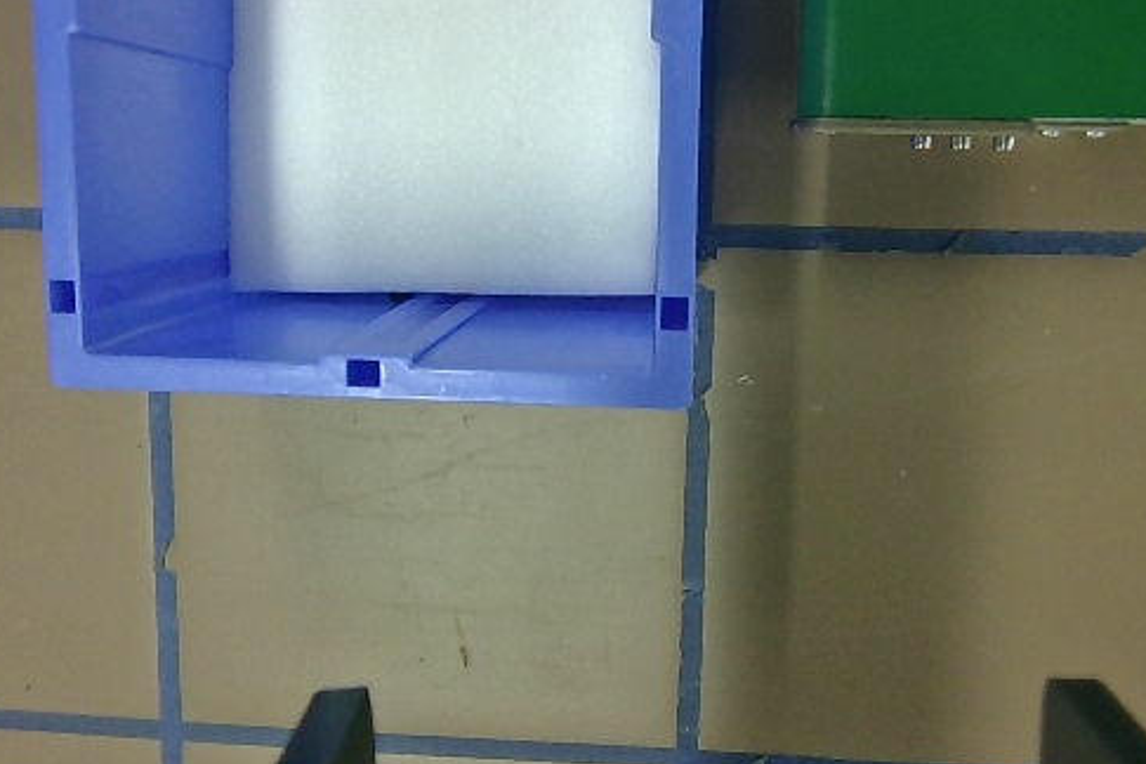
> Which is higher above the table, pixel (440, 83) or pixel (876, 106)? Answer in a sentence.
The one that's higher is pixel (876, 106).
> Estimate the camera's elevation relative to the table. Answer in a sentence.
The camera is 18.3 inches above the table.
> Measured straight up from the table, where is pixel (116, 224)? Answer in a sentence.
Measured up from the table, pixel (116, 224) is at 4.6 inches.
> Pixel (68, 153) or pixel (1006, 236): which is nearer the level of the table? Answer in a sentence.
The one that's lower is pixel (1006, 236).
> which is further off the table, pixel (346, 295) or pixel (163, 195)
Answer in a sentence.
The one that's higher is pixel (163, 195).
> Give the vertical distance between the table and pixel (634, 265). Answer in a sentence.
Pixel (634, 265) is 1.4 inches above the table.
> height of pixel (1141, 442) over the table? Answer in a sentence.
Relative to the table, the height of pixel (1141, 442) is 0.0 inches.
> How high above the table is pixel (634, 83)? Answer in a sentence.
Measured up from the table, pixel (634, 83) is at 1.3 inches.
